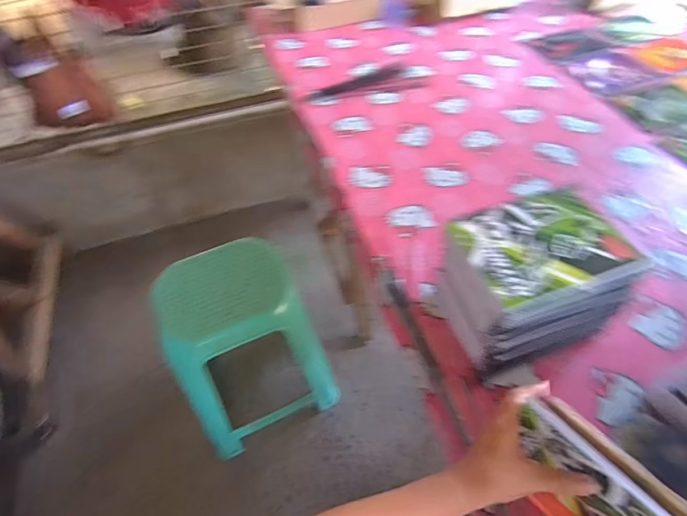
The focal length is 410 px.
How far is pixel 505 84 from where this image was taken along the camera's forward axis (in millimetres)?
1068

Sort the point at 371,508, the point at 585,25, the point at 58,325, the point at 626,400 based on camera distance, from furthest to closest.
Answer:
the point at 58,325 → the point at 585,25 → the point at 626,400 → the point at 371,508

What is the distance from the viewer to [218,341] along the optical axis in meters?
0.98

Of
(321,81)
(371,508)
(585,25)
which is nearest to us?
(371,508)

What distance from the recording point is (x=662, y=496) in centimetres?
38.2

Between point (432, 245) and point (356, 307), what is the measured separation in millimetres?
856

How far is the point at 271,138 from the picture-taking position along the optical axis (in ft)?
6.16

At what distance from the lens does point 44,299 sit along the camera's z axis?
148.4 centimetres

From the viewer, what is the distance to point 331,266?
159.8 centimetres

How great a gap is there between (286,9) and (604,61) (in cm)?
91.0

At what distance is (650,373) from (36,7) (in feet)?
5.75

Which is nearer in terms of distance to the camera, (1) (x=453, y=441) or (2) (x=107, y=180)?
(1) (x=453, y=441)

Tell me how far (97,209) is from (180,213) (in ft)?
1.12

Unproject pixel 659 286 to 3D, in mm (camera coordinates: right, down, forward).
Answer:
(521, 47, 678)

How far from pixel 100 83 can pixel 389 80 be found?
3.371 ft

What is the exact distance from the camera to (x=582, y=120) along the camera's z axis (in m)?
0.95

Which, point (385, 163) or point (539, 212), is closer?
point (539, 212)

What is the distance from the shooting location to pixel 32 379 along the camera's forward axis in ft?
4.30

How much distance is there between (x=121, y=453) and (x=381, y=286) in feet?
4.55

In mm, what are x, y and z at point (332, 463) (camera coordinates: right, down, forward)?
(-33, 651, 1302)

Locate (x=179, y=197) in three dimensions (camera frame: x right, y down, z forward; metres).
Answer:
(-0.767, -0.282, 1.917)

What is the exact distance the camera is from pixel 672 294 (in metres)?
0.67

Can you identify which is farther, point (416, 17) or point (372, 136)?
point (416, 17)
